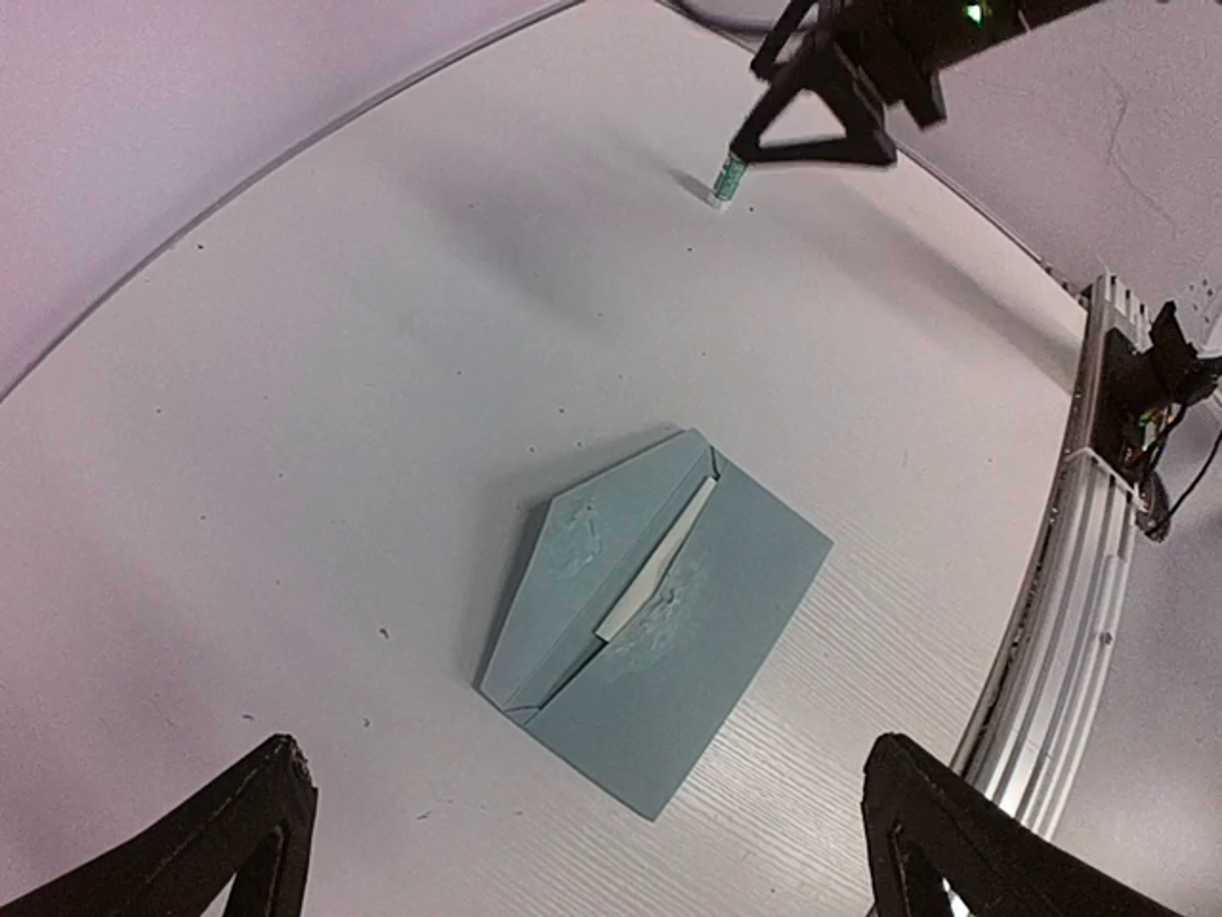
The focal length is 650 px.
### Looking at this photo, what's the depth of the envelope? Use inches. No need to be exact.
around 15 inches

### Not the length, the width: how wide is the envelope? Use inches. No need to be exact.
around 6 inches

